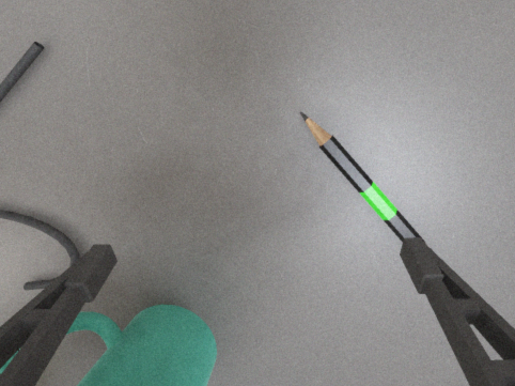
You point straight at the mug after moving 0.07 metres left and 0.10 metres down.
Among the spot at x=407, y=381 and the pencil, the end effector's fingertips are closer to the pencil.
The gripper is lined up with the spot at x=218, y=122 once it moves 0.03 metres left and 0.00 metres up.
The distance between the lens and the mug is 0.16 metres.
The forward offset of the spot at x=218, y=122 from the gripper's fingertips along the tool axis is 0.10 metres.
